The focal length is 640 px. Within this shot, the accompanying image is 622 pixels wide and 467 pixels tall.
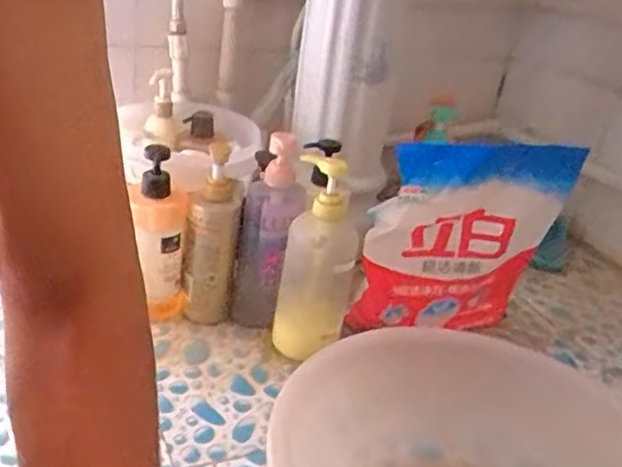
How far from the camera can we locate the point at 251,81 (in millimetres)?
1073

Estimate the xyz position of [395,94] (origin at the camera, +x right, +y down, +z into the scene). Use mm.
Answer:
(154, -255, 1190)

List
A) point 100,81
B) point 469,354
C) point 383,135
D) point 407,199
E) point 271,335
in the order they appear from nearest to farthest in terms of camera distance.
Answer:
point 100,81, point 469,354, point 407,199, point 271,335, point 383,135

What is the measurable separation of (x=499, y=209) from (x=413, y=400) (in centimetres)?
26.2

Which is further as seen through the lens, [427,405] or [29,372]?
[427,405]

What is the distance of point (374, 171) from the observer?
1084mm

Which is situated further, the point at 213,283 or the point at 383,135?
the point at 383,135

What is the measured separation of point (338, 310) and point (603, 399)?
0.312 metres

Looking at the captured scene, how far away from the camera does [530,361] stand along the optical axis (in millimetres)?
663

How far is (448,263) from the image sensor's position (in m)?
0.844

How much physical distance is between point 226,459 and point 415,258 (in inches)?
13.65

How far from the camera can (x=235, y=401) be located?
742 mm

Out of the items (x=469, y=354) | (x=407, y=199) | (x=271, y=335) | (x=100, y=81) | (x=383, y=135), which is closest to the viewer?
(x=100, y=81)

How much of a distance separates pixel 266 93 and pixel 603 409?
27.28 inches

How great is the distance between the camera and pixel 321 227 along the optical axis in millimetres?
758

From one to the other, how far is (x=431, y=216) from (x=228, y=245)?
0.853 ft

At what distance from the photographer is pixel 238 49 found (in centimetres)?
106.4

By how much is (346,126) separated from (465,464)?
0.493 metres

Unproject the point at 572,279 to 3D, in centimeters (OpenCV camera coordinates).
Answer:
(44.8, 7.9, 114.1)

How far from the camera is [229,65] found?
1.068 m

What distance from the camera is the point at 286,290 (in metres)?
0.834

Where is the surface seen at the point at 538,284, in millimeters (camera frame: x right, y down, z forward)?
(384, 86, 1118)

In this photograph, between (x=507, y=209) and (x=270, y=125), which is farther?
(x=270, y=125)
